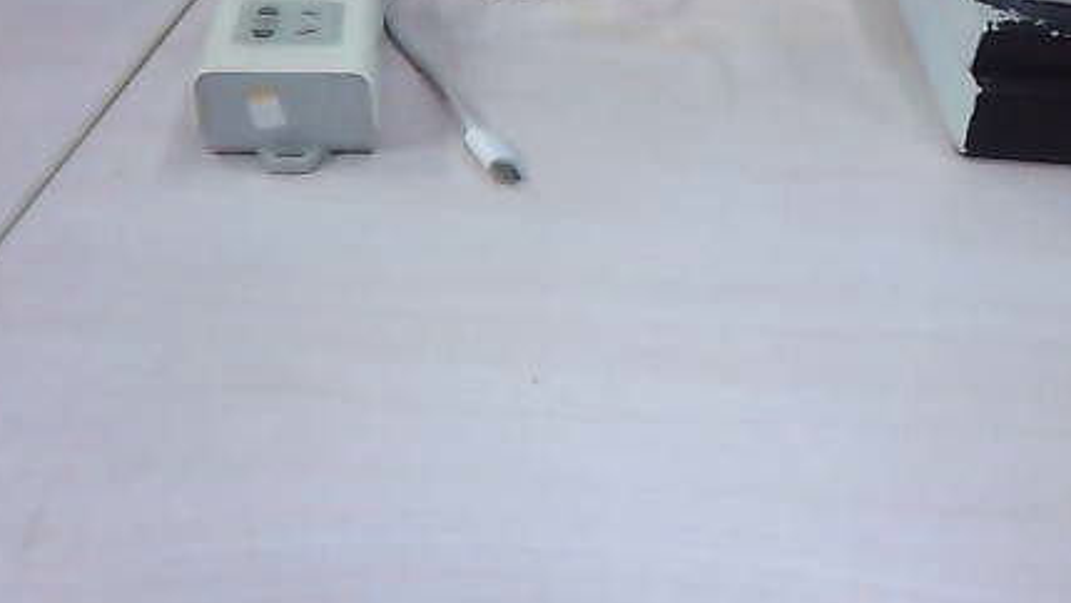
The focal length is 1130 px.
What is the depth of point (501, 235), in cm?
35.6
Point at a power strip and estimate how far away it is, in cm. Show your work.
Position in the image: (285, 85)
Edges: (210, 31), (382, 31)
Size in pixels = 382 − 210 = 172 px
Actual size ≈ 5.5 cm
Distance = focal length × actual size / size in pixels = 1130 × 5.5 / 172 = 36.1 cm
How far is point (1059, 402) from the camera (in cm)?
31.4
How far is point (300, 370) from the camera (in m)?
0.299
